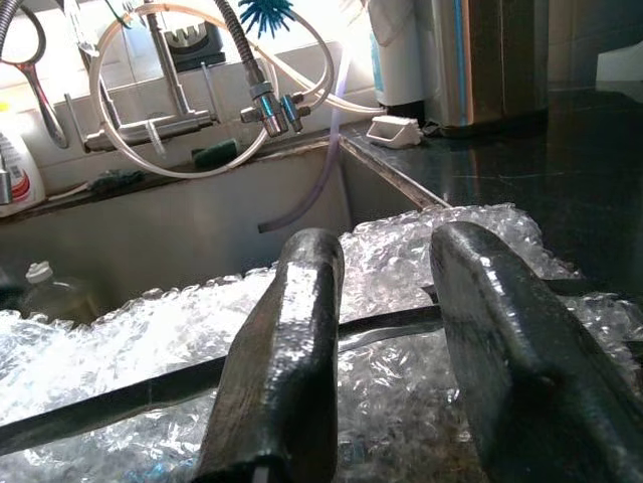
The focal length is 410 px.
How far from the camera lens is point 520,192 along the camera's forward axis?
0.245 metres

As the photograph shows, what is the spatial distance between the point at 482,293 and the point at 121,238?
57.9 centimetres

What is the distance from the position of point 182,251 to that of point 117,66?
0.270 meters

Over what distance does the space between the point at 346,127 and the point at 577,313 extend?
1.490 ft

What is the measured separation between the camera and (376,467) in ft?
0.350

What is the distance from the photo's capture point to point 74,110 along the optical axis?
541 mm

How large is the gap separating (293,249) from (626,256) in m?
0.157

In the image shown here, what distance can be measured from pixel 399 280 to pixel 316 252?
69 mm

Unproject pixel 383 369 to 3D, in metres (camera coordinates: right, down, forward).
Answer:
(0.018, 0.041, 0.118)

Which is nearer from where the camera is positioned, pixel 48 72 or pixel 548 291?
pixel 548 291

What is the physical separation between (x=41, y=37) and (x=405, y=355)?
0.640 m

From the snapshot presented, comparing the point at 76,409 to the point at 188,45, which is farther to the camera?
the point at 188,45

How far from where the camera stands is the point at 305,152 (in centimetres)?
55.7

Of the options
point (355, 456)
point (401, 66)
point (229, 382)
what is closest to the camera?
point (229, 382)

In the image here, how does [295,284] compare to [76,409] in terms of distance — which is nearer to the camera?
[295,284]

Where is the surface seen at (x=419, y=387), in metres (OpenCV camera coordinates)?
(0.028, 0.045, 0.113)

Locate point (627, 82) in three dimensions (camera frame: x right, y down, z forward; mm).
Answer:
(364, -178, 465)

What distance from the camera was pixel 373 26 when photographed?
1.446ft

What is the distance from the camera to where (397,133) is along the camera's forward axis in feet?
1.351

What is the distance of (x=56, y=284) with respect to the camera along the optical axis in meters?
0.513

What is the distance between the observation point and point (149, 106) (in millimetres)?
565

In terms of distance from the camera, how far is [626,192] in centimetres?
21.6

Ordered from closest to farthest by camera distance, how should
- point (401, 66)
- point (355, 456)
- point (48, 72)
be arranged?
point (355, 456) < point (401, 66) < point (48, 72)
